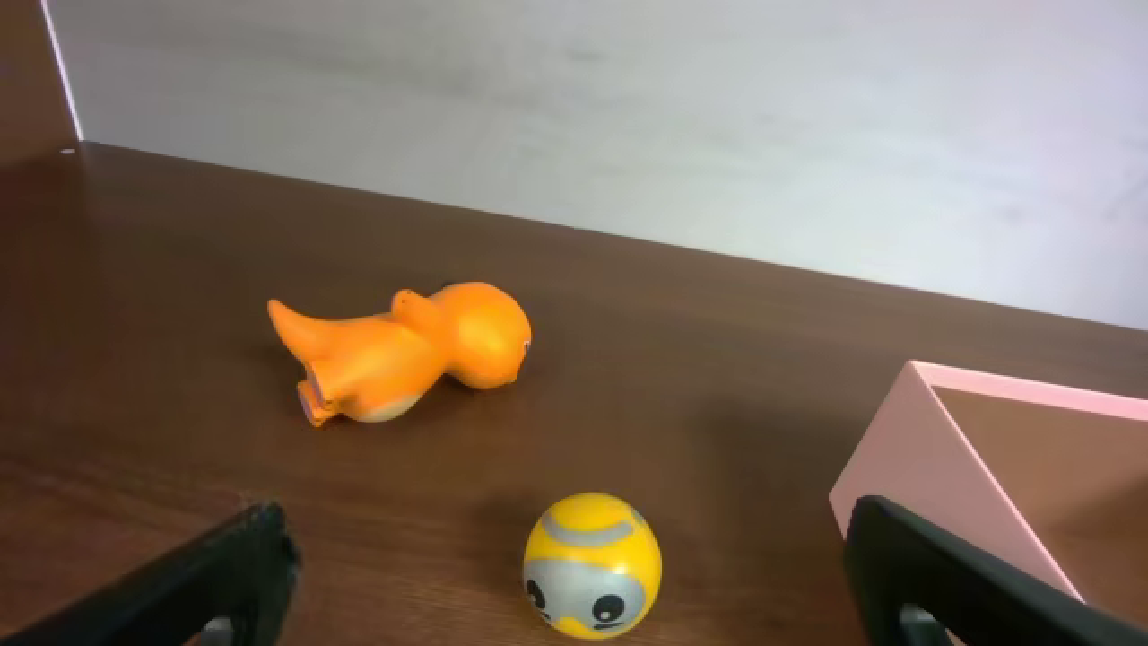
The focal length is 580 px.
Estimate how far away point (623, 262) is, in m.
0.572
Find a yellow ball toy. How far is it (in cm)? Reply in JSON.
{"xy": [592, 562], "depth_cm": 22.6}
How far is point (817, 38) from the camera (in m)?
0.519
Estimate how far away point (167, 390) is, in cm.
33.4
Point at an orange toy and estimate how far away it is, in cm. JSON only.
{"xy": [377, 357], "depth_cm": 30.6}
